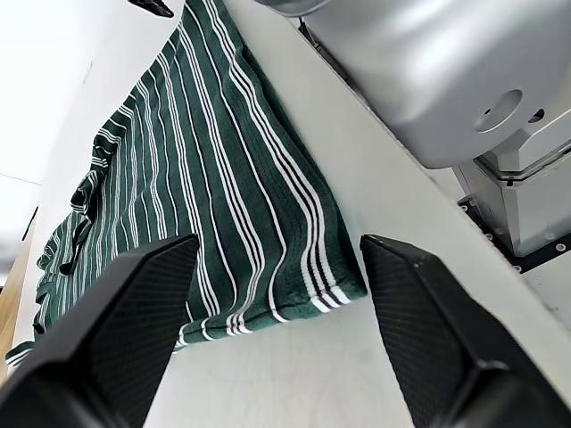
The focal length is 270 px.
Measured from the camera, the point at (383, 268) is 8.0 centimeters away.
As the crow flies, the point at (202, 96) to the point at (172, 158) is 6.0 centimeters.
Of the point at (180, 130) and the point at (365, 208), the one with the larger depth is the point at (180, 130).
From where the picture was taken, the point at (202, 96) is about 23.6 centimeters away.
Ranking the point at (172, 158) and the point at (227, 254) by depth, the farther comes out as the point at (172, 158).
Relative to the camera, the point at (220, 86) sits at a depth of 21.7 centimeters.
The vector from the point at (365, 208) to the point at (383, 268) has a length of 3.7 centimeters.
